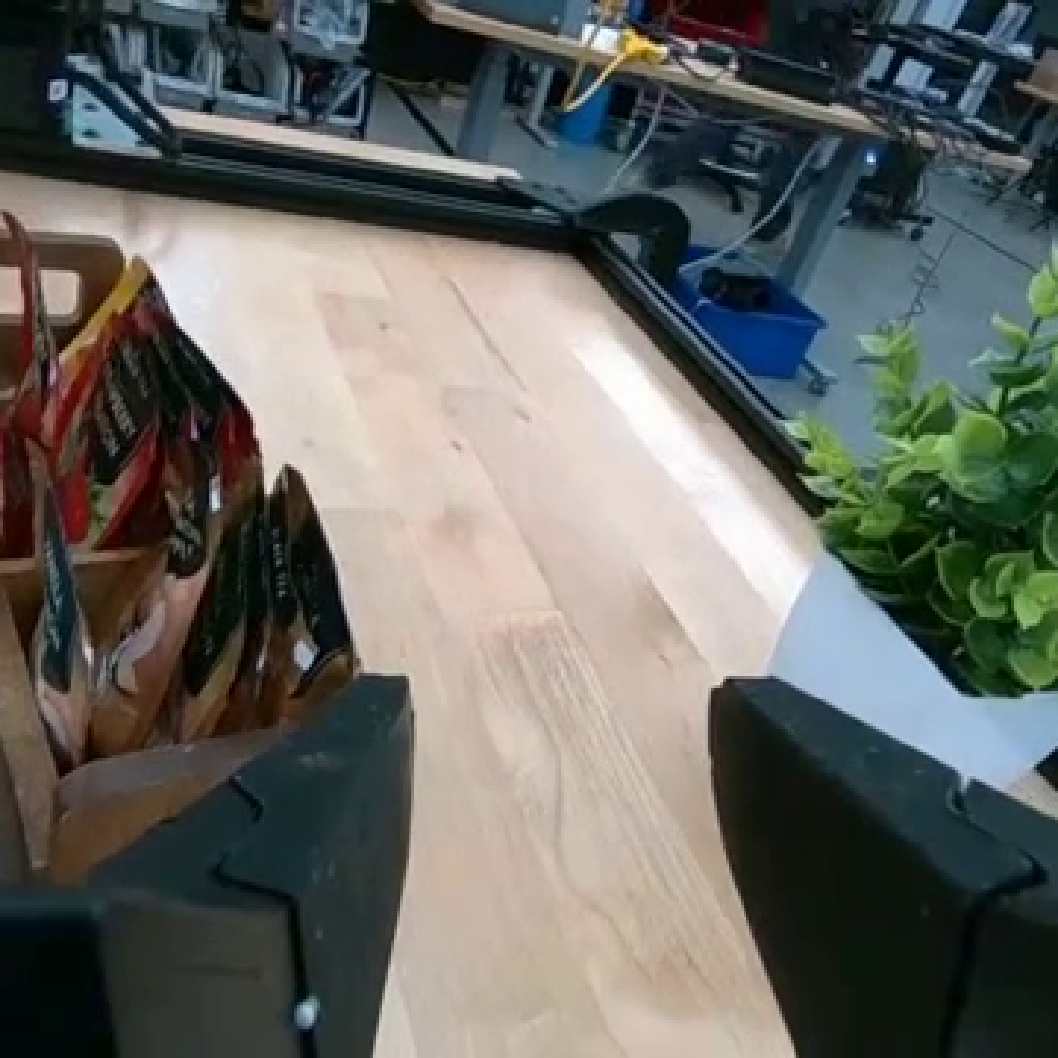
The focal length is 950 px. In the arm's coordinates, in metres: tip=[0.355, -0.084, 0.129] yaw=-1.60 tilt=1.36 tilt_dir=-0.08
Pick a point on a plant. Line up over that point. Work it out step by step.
Plant: at (1024, 518)
Where the gripper would land: below the image
Offset right in the image ≈ 0.134 m
Offset up in the image ≈ 0.116 m
Image right, in the arm's axes = (cos(yaw), sin(yaw)) = (cos(-1.60), sin(-1.60)) = (-0.029, -1.000)
Image up, in the arm's axes = (-sin(yaw), cos(yaw)) = (1.000, -0.029)
Move = offset right * image right + offset up * image up = 0.134 * (-0.029, -1.000) + 0.116 * (1.000, -0.029) = (0.112, -0.137) m
New position = tip + move = (0.355, -0.084) + (0.112, -0.137) = (0.467, -0.221) m
Distance to move = sqrt(0.112^2 + (-0.137)^2) = 0.177 m
Already lined up (within 0.02 m)? 0.177 >= 0.02, so no
